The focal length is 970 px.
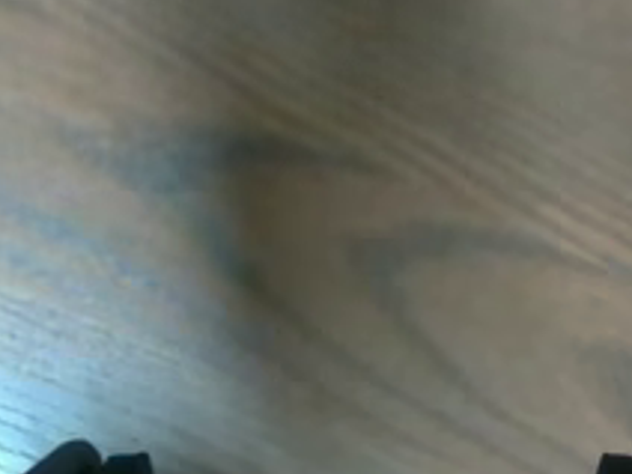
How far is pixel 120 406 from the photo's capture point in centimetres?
36.2

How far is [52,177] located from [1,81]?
0.040 m

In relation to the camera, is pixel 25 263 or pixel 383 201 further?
pixel 383 201

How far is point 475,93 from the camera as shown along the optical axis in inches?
15.65

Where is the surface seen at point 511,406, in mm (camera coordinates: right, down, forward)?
(78, 67, 390)

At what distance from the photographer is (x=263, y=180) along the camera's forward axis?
37.8 cm

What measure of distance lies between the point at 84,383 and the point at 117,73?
115mm

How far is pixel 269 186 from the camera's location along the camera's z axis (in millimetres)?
378

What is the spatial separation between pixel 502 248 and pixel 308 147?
89 millimetres

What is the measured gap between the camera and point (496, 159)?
1.302 ft

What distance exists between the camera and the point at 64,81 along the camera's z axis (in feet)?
1.202

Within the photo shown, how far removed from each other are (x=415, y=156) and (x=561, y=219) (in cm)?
6.8

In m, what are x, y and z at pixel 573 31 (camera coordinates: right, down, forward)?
(0.112, -0.089, 0.409)

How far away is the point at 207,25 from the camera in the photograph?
378mm

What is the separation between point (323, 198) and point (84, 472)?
298 mm

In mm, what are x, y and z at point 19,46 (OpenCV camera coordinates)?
(-110, -72, 364)

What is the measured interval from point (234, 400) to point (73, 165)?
0.106 m

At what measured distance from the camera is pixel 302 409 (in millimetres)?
374

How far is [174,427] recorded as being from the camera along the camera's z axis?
1.198 feet
